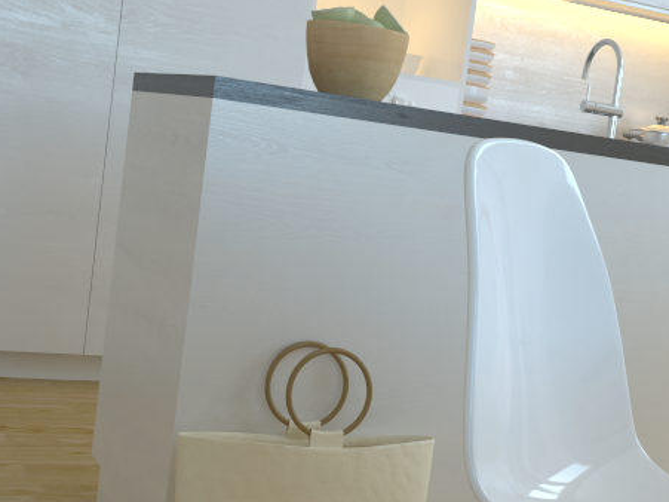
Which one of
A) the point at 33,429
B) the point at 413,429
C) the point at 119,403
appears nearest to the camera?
the point at 413,429

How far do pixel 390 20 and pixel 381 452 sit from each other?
852mm

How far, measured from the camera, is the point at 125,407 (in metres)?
2.76

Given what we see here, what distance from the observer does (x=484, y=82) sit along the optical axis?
195 inches

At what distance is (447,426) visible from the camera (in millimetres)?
2642

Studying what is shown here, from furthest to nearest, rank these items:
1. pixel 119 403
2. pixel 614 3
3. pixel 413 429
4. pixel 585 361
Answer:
1. pixel 614 3
2. pixel 119 403
3. pixel 413 429
4. pixel 585 361

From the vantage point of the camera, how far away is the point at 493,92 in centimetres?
526

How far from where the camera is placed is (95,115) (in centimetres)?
411

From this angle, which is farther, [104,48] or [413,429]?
[104,48]

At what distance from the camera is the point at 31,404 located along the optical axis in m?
3.87

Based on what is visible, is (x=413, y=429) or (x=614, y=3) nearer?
(x=413, y=429)

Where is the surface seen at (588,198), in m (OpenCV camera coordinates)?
(0.53, -0.11, 2.70)

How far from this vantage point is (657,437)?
284 cm

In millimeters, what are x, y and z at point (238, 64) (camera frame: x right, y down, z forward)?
(-300, -589, 4254)

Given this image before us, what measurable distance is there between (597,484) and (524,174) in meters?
0.41

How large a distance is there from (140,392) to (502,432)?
1.28 meters

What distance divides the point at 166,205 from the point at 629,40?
11.0 ft

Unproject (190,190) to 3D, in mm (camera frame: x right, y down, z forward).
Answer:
(-260, -109, 2461)

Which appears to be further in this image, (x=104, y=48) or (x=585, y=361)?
(x=104, y=48)

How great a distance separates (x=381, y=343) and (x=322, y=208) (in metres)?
0.29

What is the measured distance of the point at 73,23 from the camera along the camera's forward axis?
406 cm

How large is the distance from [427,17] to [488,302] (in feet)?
11.4

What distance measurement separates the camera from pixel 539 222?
65.8 inches
